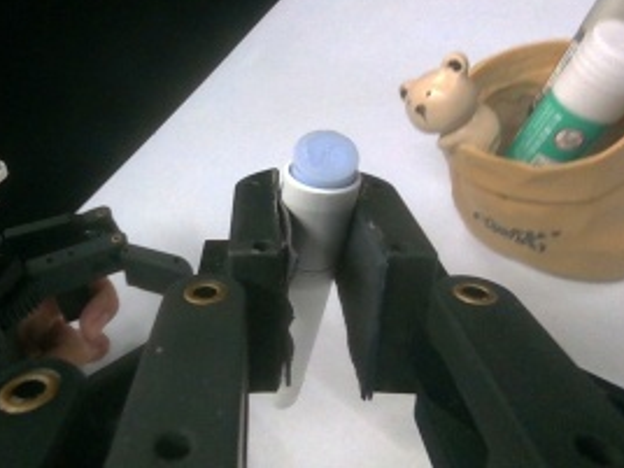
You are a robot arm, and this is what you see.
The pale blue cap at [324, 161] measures 1.1 cm across.
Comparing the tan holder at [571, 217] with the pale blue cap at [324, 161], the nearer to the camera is the pale blue cap.
